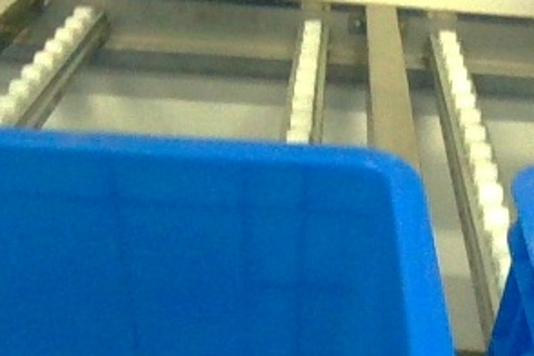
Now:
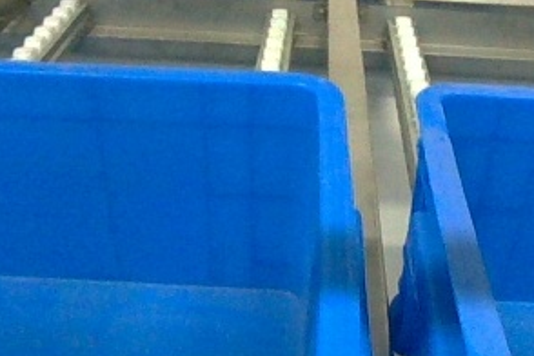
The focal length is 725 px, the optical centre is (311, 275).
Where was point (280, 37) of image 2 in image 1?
[314, 54]
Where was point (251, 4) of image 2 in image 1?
[281, 15]
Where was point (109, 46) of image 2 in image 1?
[127, 59]
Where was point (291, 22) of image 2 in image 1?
[325, 36]
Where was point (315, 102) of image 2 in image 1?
[387, 188]
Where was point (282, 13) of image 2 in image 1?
[315, 26]
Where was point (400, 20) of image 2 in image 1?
[444, 36]
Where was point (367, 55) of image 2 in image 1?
[410, 74]
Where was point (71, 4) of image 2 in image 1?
[86, 13]
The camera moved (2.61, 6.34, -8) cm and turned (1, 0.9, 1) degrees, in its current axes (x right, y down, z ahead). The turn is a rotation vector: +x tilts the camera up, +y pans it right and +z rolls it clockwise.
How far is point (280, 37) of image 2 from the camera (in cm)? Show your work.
In image 1: (314, 54)
Lens distortion: small
Without the rotation = (314, 54) rotated by (-1, -0.9, -1) degrees = (299, 68)
Shift in y = 68 - 37 = 31 px
Pixels from centre = 68 - 275 = -207 px
Depth = (focal length * move down - pixels from centre * move ahead) / shift = (725 * 6.34 - (-207) * (-8)) / 31 = (4596.5 - 1656) / 31 = 2940.5 / 31 = 94.9 cm
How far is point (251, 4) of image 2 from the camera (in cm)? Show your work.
In image 1: (281, 15)
Lens distortion: small
Without the rotation = (281, 15) rotated by (-1, -0.9, -1) degrees = (265, 30)
Shift in y = 30 - 4 = 26 px
Pixels from centre = 30 - 275 = -245 px
Depth = (focal length * move down - pixels from centre * move ahead) / shift = (725 * 6.34 - (-245) * (-8)) / 26 = (4596.5 - 1960) / 26 = 2636.5 / 26 = 101.4 cm
